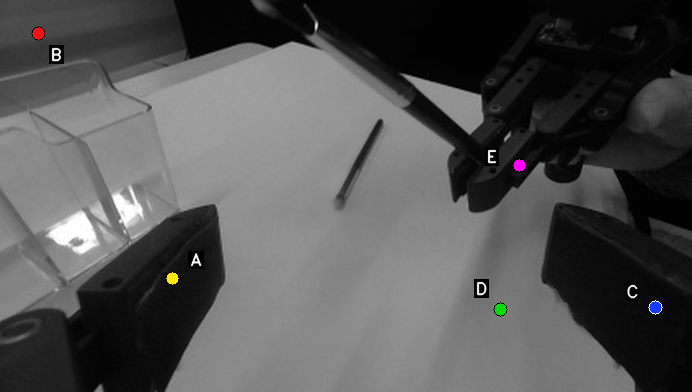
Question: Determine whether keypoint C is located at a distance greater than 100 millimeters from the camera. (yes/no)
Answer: No.

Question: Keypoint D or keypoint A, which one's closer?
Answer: It looks like keypoint A is nearer.

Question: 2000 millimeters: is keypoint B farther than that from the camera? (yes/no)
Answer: No.

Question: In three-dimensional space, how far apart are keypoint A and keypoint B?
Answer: The distance is about 1598 millimeters.

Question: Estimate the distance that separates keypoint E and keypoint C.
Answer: The distance is about 106 millimeters.

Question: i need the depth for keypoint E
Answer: Approximately 161 millimeters.

